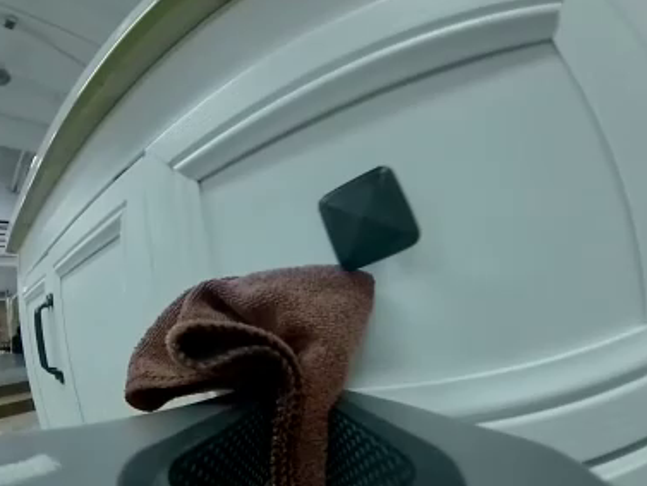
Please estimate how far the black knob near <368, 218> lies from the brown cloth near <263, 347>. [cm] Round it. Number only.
6

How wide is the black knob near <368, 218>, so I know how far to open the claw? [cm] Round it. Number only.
3

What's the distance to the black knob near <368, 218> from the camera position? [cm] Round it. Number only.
9

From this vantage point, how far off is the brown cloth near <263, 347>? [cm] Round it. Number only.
8

